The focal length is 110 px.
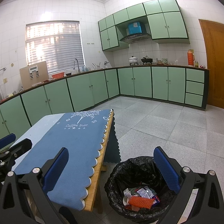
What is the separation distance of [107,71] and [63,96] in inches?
47.28

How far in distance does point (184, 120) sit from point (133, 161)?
1.290m

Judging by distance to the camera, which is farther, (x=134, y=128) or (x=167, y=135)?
(x=134, y=128)

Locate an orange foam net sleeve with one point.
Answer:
(139, 201)

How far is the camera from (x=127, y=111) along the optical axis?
187.0 centimetres

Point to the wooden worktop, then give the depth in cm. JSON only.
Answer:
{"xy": [94, 189], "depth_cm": 21.6}

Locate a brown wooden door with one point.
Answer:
[219, 65]

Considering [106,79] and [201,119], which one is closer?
[201,119]

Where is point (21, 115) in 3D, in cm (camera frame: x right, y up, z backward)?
(-144.8, -2.4, -123.0)

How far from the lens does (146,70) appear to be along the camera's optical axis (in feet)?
6.777

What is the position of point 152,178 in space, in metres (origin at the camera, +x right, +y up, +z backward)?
(0.224, -0.356, -0.461)

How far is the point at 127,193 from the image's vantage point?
45.2 cm

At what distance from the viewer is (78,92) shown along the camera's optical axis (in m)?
1.952

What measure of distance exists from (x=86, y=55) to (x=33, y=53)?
139.1 cm

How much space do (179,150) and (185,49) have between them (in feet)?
7.199

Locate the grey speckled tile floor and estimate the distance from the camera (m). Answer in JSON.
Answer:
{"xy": [171, 127], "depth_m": 1.227}

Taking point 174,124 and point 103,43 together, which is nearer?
point 174,124

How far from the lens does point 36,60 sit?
5.276ft

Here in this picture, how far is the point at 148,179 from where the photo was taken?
0.482m

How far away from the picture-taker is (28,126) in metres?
1.353

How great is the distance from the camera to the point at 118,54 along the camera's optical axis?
2969 mm

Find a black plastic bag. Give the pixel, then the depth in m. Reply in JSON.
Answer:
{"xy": [133, 165], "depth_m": 0.485}
